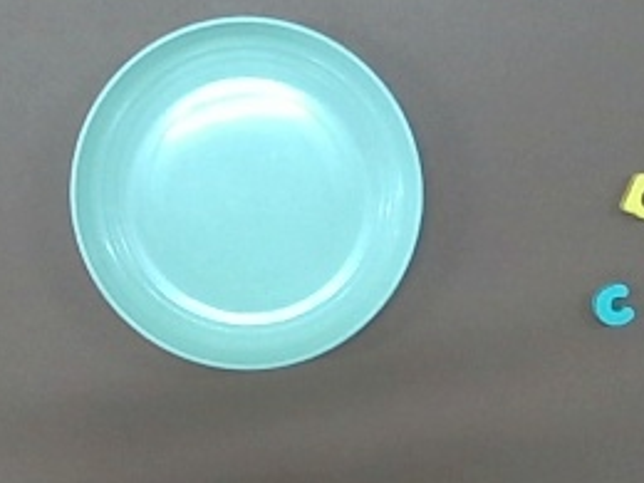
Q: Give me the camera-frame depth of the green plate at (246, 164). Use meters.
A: 0.555 m
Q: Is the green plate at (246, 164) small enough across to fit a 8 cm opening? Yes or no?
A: no
